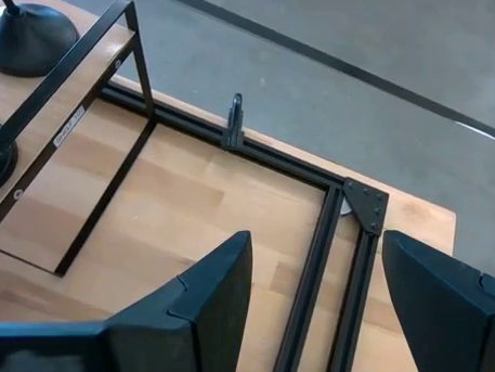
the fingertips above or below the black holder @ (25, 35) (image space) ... below
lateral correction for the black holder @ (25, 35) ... left
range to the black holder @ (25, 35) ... 0.256 m
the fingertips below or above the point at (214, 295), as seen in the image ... above
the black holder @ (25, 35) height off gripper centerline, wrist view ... 0.073 m up
